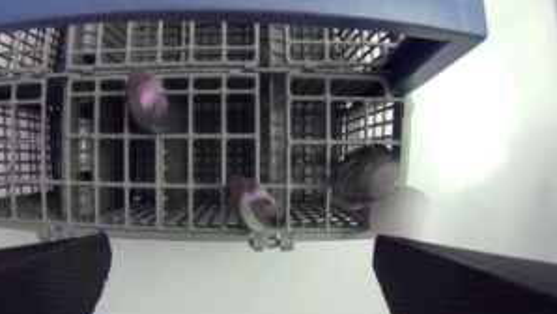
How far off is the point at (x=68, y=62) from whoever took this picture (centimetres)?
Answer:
17.5 centimeters.
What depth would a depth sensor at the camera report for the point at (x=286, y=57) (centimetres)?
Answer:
18.2 centimeters.
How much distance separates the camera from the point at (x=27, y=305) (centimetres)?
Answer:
6.5 centimeters.
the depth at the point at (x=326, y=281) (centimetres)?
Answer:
30.4 centimeters.
